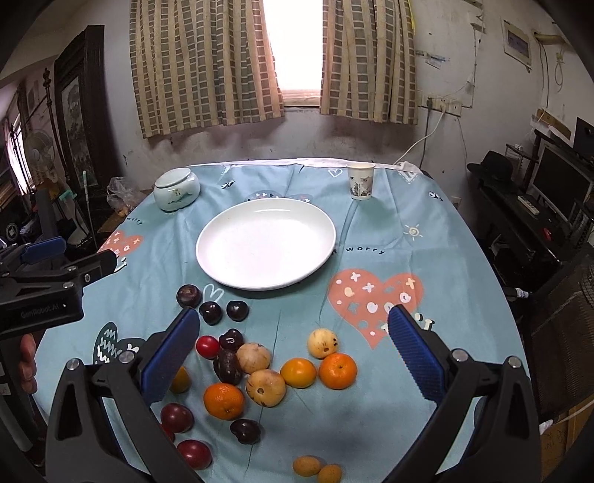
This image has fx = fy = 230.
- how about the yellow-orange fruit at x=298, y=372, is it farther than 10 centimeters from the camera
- Yes
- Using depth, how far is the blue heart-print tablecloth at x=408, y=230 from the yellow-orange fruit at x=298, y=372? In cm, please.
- 35.1 centimeters
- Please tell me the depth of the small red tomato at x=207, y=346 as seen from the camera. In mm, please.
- 259 millimeters
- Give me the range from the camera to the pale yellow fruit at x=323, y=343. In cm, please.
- 25.1 centimeters
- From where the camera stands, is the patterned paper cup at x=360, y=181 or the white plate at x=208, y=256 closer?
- The white plate
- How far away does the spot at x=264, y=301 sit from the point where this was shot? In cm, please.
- 33.4 centimeters
